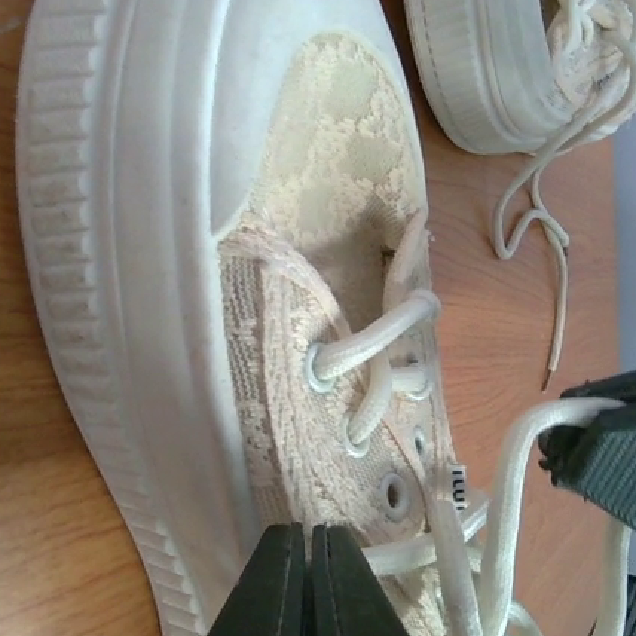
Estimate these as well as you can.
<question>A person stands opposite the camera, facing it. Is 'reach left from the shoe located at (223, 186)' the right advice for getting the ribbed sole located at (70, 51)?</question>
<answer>No</answer>
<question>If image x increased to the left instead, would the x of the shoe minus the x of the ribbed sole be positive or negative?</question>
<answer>Negative</answer>
